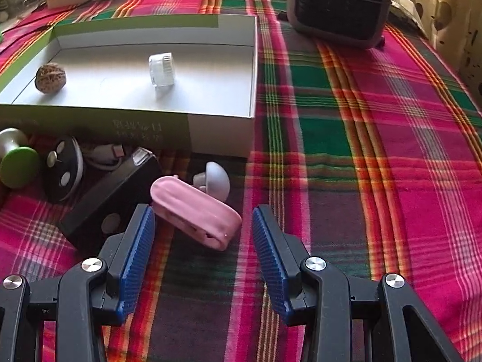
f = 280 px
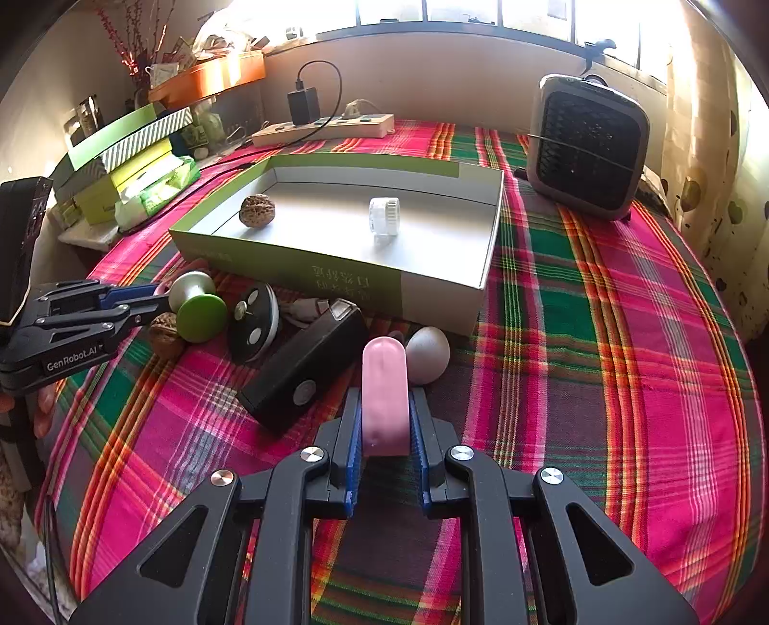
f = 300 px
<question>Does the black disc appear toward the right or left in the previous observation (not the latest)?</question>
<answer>left</answer>
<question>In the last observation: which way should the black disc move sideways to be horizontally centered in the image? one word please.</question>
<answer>right</answer>
